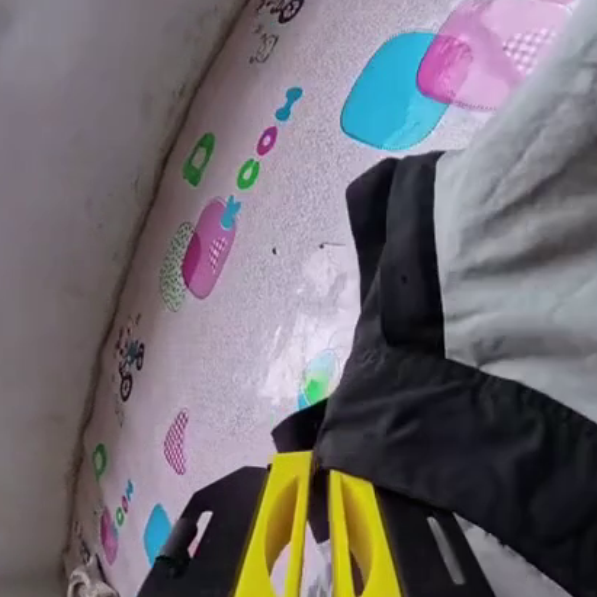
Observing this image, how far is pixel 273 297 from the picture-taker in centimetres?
46.4

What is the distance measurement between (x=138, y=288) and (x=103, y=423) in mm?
356

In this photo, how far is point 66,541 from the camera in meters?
1.15

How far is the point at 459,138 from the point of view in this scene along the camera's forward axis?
32.4 cm

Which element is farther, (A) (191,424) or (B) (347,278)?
(A) (191,424)

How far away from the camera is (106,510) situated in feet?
2.75

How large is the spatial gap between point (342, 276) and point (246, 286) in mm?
158

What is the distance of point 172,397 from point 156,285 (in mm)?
224

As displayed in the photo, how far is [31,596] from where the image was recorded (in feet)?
3.46

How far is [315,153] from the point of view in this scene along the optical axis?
0.46 metres

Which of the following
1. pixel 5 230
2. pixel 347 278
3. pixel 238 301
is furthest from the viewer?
pixel 5 230

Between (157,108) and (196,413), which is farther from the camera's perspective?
(157,108)

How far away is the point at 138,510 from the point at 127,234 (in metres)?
0.57

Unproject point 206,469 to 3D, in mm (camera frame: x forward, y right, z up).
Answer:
(511, -127, -225)

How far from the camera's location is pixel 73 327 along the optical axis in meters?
0.88

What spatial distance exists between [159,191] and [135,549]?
0.73 metres

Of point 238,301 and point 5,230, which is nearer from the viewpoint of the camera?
point 238,301

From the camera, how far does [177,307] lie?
0.66 metres

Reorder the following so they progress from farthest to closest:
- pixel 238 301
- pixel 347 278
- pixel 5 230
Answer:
pixel 5 230
pixel 238 301
pixel 347 278

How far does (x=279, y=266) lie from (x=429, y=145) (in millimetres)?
202

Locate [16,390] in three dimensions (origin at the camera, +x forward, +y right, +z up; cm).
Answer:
(85.3, -68.7, -16.5)

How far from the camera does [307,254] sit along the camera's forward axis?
17.13 inches

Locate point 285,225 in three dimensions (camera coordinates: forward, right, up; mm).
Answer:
(475, -14, 83)
